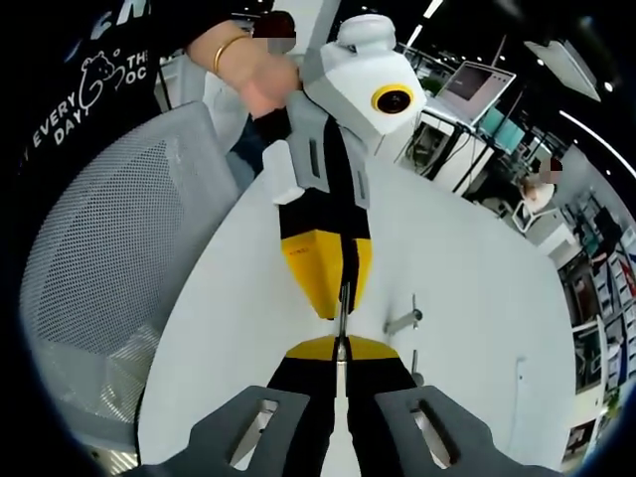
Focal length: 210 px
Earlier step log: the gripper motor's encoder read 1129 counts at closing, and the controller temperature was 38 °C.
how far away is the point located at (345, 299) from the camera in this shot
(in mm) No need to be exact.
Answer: 118 millimeters
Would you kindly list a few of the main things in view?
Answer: Two grippers, a white table, small metal parts, a mesh chair, a person's arm
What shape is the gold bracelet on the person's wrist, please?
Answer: A round band
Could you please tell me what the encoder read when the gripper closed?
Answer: The encoder read 1129 counts when the gripper closed.
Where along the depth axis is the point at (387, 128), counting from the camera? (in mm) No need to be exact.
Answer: 135 millimeters
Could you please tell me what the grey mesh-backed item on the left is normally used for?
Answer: Sitting on
